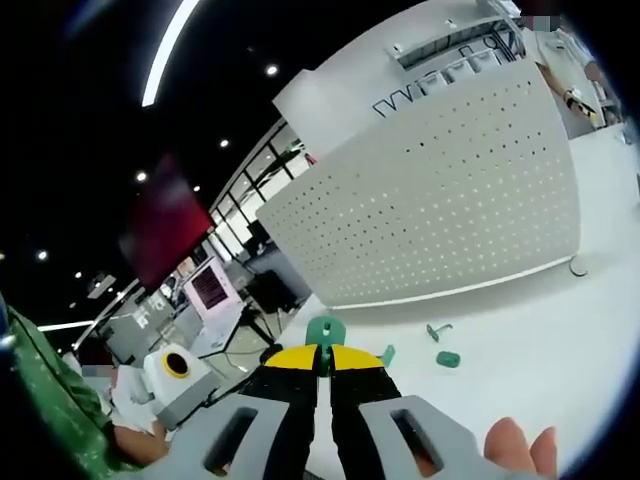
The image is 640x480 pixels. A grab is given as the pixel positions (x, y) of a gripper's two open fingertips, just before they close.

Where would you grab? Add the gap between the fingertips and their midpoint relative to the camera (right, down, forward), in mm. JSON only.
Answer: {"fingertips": [[443, 370], [453, 349]], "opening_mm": 43, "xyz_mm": [208, 187, 270]}

